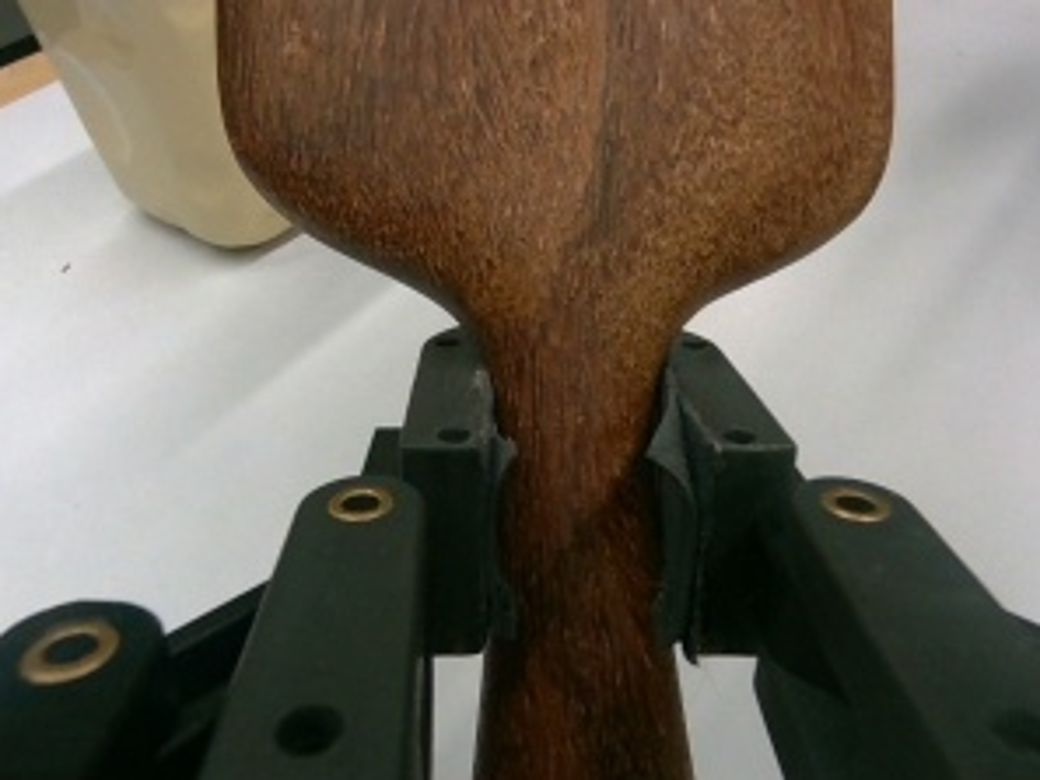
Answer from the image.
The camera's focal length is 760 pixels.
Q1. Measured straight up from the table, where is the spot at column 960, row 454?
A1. approx. 0.0 inches

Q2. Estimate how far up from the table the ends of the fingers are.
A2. approx. 3.5 inches

